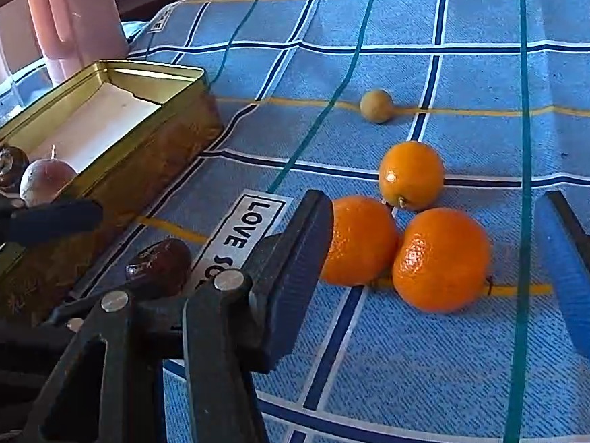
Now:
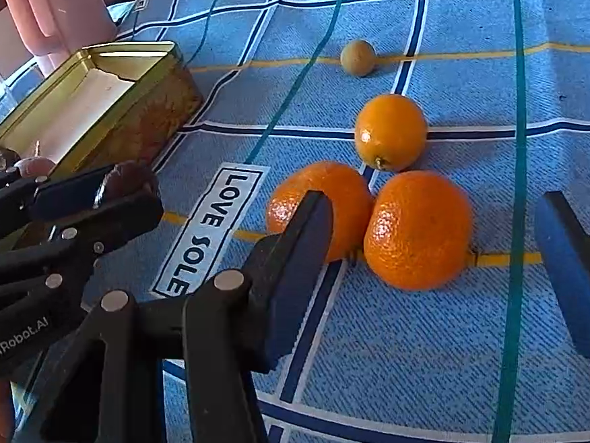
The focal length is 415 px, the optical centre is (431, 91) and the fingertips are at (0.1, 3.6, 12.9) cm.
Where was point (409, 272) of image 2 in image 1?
[434, 294]
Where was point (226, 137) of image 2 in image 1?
[247, 166]
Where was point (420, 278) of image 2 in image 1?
[442, 301]
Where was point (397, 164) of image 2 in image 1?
[417, 204]
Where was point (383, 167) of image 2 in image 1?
[404, 206]
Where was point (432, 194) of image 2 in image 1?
[455, 227]
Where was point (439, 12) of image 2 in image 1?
[452, 70]
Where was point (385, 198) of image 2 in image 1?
[414, 229]
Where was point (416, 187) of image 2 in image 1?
[441, 220]
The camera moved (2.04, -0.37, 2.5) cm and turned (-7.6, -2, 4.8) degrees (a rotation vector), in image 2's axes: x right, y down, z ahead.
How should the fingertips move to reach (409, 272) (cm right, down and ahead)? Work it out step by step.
Same point in image 1: (434, 294)
Lens distortion: large, but it mostly cancels out here
Corrected for the turn = (434, 294) rotated by (7.6, 2, -4.8) degrees = (462, 228)
Disparity in x = 462 - 409 = 53 px
Pixels from centre = 462 - 431 = 31 px
Depth = (focal length × move right - pixels from centre × move ahead) / disparity = (415 × 2.04 - 31 × 2.5) / 53 = (846.6 - 77.5) / 53 = 769.1 / 53 = 14.5 cm
Right of the camera ≈ -0.8 cm
Down from the camera ≈ 6.8 cm
From the fingertips = (right, down, depth) - fingertips = (-0.8, 6.8, 14.5) - (0.1, 3.6, 12.9) = (-0.9, 3.2, 1.6) cm
Is that point where the fingertips would close? no
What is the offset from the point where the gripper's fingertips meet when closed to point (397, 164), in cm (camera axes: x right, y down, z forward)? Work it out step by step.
Same point in image 1: (417, 204)
Lens distortion: small
Corrected for the turn = (417, 204) rotated by (7.6, 2, -4.8) degrees = (439, 147)
Disparity in x = 439 - 397 = 42 px
Pixels from centre = 439 - 431 = 8 px
Depth = (focal length × move right - pixels from centre × move ahead) / disparity = (415 × 2.04 - 8 × 2.5) / 42 = (846.6 - 20) / 42 = 826.6 / 42 = 19.7 cm
Right of the camera = (x - centre x) × depth / focal length = (397 - 431) × 19.7 / 415 = -1.6 cm
Down from the camera = (y - centre y) × depth / focal length = (164 - 91) × 19.7 / 415 = 3.5 cm
From the fingertips = (right, down, depth) - fingertips = (-1.6, 3.5, 19.7) - (0.1, 3.6, 12.9) = (-1.7, -0.1, 6.8) cm
Is that point where the fingertips would close? no
